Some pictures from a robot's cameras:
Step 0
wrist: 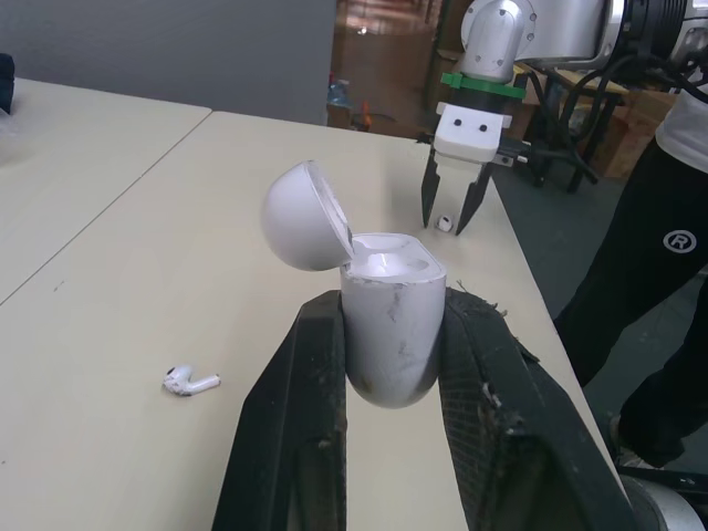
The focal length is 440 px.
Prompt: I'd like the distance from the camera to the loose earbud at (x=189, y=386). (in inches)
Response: 9.5 inches

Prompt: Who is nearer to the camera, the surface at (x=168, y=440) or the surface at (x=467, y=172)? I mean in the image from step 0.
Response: the surface at (x=168, y=440)

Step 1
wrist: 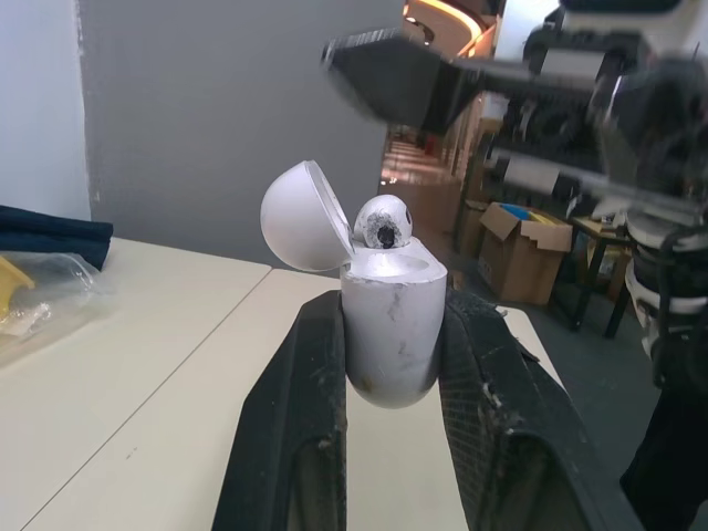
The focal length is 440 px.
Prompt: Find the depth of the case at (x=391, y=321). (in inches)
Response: 3.1 inches

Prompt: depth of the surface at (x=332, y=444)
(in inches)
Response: 2.3 inches

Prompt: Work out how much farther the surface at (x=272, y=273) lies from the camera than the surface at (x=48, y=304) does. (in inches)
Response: 8.1 inches

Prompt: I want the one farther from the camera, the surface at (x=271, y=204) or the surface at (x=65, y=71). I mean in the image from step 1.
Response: the surface at (x=65, y=71)

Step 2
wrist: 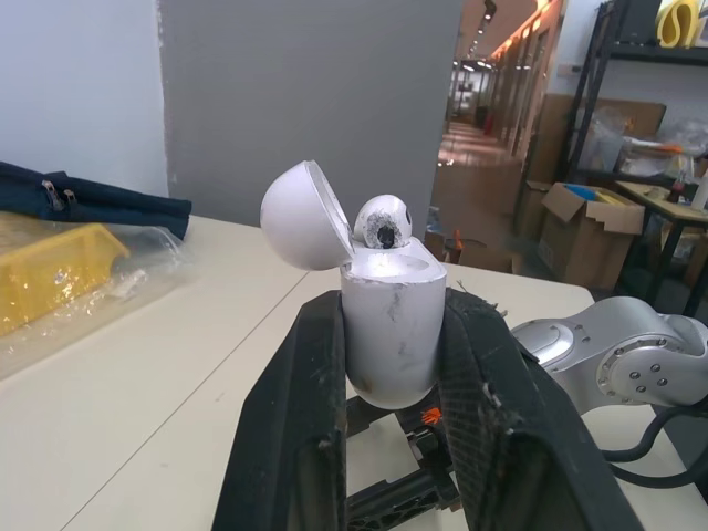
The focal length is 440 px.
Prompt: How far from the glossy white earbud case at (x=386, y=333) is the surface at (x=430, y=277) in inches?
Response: 0.5 inches

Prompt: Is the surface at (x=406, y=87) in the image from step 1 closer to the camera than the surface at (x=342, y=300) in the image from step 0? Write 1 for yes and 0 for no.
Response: 0

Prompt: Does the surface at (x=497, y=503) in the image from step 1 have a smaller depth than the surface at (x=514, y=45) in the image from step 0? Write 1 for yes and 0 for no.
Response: 1

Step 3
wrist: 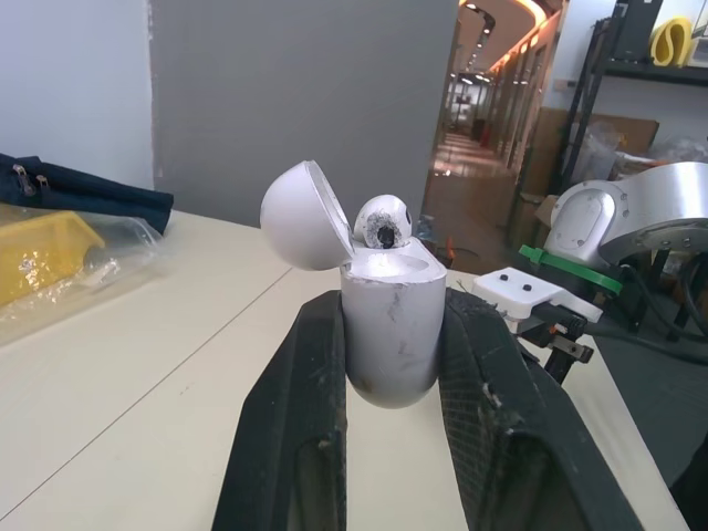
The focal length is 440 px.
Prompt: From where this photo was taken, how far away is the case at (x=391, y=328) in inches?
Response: 3.1 inches

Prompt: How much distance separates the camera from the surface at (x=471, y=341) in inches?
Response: 2.8 inches

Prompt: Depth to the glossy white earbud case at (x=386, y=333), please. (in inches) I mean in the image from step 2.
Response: 3.2 inches

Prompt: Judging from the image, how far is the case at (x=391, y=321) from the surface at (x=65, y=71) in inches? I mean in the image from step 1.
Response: 33.2 inches

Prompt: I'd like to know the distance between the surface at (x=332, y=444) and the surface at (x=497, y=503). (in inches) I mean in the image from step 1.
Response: 1.0 inches

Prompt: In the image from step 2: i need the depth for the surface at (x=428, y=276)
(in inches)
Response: 3.2 inches

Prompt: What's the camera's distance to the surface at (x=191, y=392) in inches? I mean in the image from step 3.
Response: 12.8 inches

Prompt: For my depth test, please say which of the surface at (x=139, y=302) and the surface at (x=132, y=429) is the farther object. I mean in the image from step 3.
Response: the surface at (x=139, y=302)

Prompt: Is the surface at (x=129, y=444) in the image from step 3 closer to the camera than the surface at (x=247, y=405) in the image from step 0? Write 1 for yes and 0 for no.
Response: 0

